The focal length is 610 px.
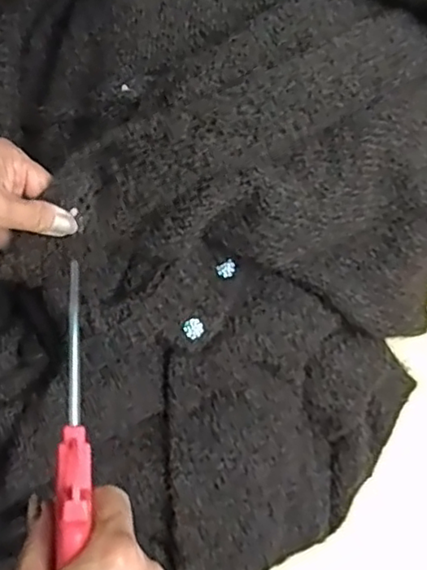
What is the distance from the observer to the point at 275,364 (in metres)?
0.51

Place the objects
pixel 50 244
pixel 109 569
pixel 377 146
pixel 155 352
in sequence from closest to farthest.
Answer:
pixel 109 569 → pixel 50 244 → pixel 377 146 → pixel 155 352

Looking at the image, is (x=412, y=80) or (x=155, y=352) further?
(x=155, y=352)

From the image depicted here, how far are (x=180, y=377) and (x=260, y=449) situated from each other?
78 mm

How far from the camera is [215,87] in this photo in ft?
1.28

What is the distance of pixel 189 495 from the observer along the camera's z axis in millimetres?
513

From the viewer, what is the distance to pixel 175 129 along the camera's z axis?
39.5 centimetres

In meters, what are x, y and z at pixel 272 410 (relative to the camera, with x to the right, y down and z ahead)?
(0.041, 0.090, 0.524)

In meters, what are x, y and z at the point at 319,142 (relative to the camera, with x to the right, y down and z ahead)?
(0.076, -0.105, 0.448)

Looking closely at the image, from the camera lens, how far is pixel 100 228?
1.389ft

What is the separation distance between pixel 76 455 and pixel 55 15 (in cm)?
34.3

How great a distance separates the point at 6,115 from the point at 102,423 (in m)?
0.26

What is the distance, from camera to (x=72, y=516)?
301 mm

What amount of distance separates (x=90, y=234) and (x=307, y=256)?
0.602 ft

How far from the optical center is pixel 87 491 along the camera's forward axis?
318 millimetres

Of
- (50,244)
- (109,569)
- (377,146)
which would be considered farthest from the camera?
(377,146)

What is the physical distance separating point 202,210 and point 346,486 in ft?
0.86

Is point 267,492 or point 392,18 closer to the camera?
point 392,18

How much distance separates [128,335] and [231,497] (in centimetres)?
13.9

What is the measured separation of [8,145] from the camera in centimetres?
38.4

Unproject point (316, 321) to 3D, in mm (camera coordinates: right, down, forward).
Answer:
(77, 22, 515)

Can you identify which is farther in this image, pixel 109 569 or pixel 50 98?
pixel 50 98

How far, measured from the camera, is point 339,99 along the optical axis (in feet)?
1.36
